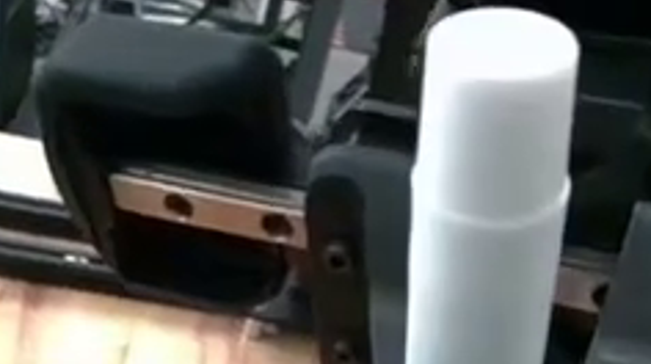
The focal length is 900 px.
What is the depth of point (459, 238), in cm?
6.3
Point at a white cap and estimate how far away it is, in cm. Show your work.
Location: (500, 56)
Edges: (487, 222), (505, 8)
Span in pixels = √((505 − 487)² + (222 − 8)²) = 215 px
True span ≈ 1.5 cm
Distance = focal length × true span / span in pixels = 900 × 1.5 / 215 = 6.3 cm
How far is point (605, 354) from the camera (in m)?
0.13
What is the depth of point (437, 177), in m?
0.06
